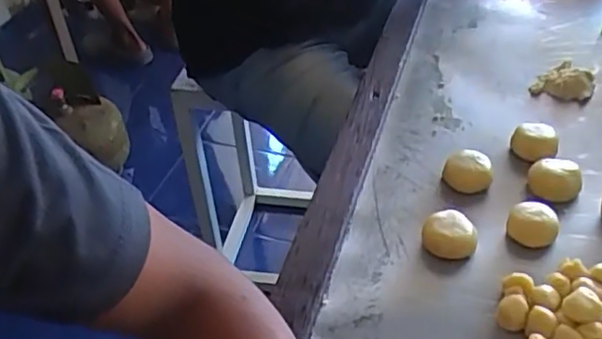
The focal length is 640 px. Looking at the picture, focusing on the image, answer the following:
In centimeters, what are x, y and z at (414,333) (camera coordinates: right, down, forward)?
(7.8, 11.3, 43.7)

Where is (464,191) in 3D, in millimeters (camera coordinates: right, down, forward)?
(139, 19, 542)

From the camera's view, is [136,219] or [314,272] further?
[314,272]

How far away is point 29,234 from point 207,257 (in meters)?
0.117

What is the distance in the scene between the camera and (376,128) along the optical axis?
1.952 feet

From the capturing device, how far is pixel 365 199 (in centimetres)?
53.9

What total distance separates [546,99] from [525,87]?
0.082ft

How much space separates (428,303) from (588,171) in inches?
8.17

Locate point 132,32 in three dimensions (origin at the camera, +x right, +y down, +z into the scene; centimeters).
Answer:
(-53.3, -43.3, 200.7)

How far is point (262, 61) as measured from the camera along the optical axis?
2.784 ft

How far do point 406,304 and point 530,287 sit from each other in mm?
86

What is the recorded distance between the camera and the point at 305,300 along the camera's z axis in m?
0.458

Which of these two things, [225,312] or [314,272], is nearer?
[225,312]

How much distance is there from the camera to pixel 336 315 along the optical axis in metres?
0.446

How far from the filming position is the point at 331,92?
78.0 cm

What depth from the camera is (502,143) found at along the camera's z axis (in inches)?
23.15

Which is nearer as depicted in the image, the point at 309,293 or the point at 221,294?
the point at 221,294

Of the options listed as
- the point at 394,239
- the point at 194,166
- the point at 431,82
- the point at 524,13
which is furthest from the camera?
the point at 194,166

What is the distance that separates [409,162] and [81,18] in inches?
80.18

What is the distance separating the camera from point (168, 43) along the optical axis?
7.450 ft

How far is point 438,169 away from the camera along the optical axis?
1.840 feet

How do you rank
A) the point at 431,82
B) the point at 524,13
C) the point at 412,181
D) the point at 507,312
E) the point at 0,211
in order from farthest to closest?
the point at 524,13 > the point at 431,82 > the point at 412,181 > the point at 507,312 > the point at 0,211

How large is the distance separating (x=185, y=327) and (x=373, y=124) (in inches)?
11.96
